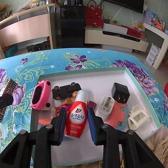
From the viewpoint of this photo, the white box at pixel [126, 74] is 28.7 cm away.
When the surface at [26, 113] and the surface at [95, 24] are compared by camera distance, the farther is the surface at [95, 24].
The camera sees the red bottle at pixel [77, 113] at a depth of 11.2 cm.
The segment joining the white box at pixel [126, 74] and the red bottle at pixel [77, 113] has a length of 24.9 cm.
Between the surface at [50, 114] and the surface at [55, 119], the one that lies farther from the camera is the surface at [50, 114].
